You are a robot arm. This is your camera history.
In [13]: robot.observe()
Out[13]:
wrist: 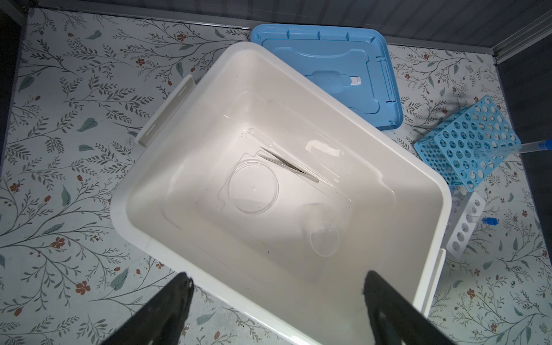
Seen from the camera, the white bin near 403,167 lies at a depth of 25.2 centimetres.
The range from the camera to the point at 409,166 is 24.6 centimetres.
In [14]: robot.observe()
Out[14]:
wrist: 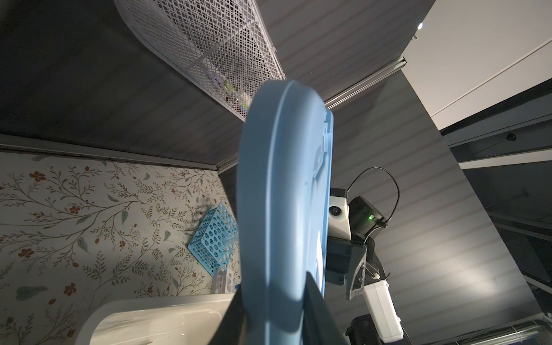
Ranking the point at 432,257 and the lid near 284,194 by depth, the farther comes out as the point at 432,257.
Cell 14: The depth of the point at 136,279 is 41.8 centimetres.
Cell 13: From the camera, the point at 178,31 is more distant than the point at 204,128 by 14.5 centimetres.
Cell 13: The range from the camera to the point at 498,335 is 41.1 centimetres.
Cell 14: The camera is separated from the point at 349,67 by 69.8 centimetres.
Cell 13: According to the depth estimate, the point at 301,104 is 25.7 centimetres from the camera.
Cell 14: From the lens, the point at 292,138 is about 6.1 centimetres away.
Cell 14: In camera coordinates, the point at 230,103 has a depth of 34.1 centimetres.
